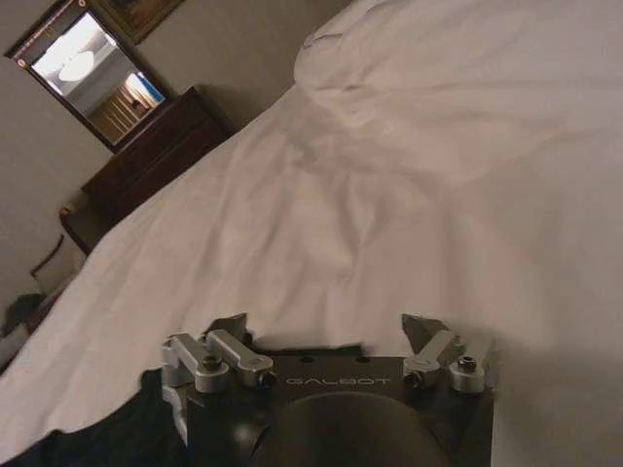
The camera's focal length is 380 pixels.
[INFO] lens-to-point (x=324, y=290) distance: 0.319m
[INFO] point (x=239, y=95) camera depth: 3.142m
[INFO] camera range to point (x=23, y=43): 2.690m
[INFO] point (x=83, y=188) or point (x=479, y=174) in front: Point (x=479, y=174)
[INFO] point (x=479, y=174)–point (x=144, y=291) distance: 0.547m
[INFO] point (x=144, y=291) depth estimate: 0.634m
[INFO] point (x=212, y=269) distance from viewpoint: 0.500m
